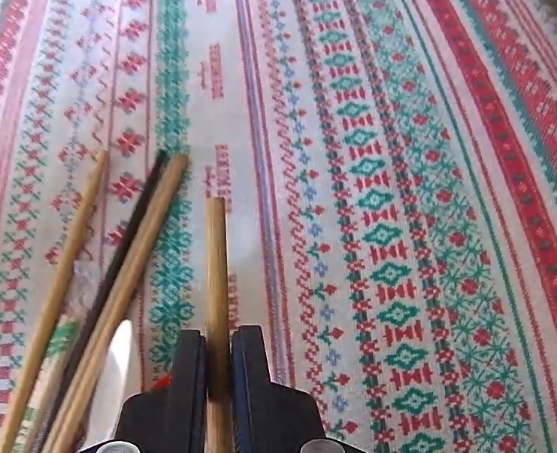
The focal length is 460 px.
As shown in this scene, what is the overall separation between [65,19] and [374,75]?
21.0cm

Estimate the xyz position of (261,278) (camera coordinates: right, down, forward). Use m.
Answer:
(-0.007, 0.022, 0.233)

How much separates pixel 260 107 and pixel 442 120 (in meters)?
0.092

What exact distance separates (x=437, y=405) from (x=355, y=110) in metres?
0.146

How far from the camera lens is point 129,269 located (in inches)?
9.28

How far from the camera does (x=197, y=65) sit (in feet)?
0.982

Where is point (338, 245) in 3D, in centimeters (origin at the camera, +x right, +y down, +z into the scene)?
(2.6, 0.8, 23.7)

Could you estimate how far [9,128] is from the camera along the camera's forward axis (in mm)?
295

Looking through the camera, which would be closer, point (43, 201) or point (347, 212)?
point (347, 212)

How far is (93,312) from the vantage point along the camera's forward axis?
0.751ft

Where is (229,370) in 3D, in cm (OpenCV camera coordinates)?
(-1.0, 3.2, 12.1)

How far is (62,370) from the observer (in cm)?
21.8

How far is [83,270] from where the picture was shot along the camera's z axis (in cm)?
24.4

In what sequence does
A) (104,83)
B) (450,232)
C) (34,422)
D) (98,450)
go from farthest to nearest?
(104,83)
(450,232)
(34,422)
(98,450)

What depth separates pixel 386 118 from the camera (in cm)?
26.6

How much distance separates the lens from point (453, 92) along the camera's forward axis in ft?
0.879

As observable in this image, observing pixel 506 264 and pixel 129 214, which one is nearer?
pixel 506 264

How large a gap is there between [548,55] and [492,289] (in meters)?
0.144

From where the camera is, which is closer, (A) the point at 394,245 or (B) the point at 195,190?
(A) the point at 394,245

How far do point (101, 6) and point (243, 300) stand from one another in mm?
234

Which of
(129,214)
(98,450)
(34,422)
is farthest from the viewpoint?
(129,214)

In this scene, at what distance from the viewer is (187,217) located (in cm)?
25.2

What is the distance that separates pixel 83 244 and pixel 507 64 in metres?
0.236
